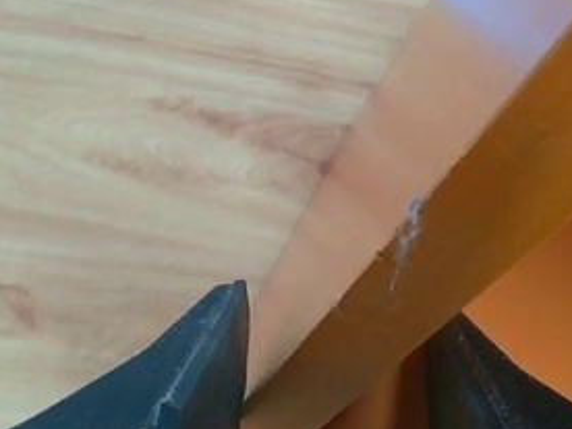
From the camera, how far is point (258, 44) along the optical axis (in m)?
0.432

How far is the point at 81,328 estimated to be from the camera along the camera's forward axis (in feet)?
1.079

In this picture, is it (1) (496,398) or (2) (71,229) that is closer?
(1) (496,398)

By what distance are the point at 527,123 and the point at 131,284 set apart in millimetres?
275

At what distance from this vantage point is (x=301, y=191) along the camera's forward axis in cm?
39.3

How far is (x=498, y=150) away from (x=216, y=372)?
0.160 feet

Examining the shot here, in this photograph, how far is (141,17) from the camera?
1.369ft

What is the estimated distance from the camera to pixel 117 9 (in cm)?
41.5

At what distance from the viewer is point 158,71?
403 mm

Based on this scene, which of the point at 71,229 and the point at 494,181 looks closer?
the point at 494,181

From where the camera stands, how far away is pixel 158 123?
0.388m

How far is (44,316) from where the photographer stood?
0.327 m

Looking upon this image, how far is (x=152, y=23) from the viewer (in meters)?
0.418

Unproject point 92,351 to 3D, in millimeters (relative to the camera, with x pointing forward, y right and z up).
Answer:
(326, -76, -54)

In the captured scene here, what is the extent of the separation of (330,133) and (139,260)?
12.4 centimetres

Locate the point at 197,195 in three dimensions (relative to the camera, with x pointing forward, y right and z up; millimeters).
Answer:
(375, -40, 9)

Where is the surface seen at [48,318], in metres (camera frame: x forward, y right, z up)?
(0.327, -0.093, -0.041)

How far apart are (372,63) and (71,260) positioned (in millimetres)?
203

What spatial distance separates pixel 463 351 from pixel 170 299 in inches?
9.66

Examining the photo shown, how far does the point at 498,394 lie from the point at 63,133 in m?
0.307
